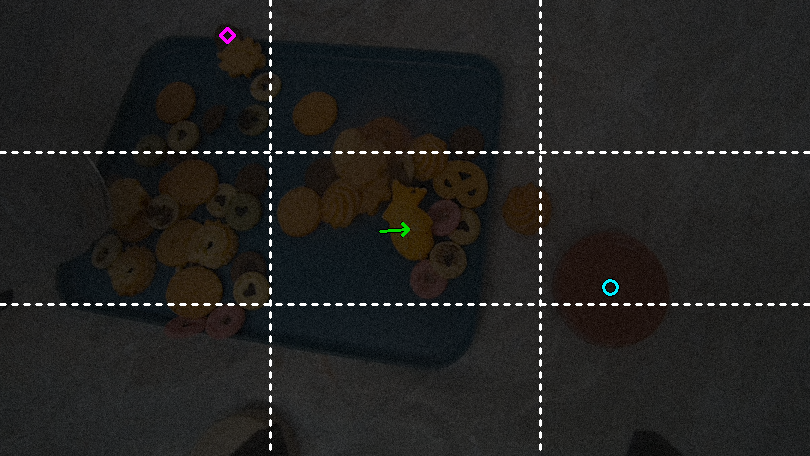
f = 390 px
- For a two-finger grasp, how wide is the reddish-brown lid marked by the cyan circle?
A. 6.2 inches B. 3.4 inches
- B. 3.4 inches
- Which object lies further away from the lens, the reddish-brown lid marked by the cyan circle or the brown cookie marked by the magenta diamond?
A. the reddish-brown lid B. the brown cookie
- B. the brown cookie
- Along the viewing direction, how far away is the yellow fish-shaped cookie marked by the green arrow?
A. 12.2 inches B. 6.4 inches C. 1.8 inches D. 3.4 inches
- A. 12.2 inches
